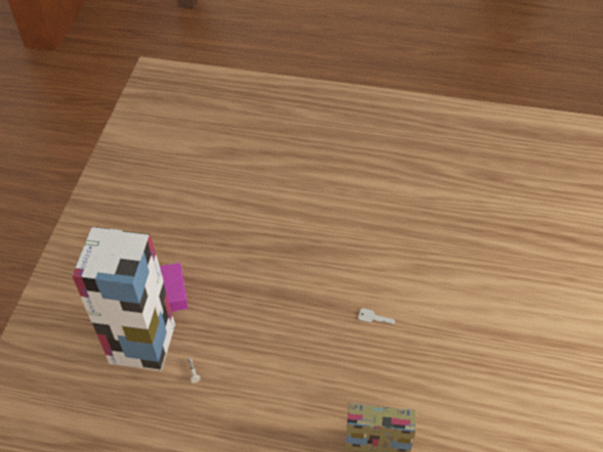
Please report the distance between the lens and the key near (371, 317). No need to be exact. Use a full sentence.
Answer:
The key near (371, 317) lies at roughly 1.10 meters from the camera.
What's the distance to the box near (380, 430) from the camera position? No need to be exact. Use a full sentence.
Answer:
The box near (380, 430) lies at roughly 0.93 meters from the camera.
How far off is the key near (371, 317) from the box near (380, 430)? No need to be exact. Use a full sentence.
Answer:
The distance of the box near (380, 430) from the key near (371, 317) is about 0.20 meters.
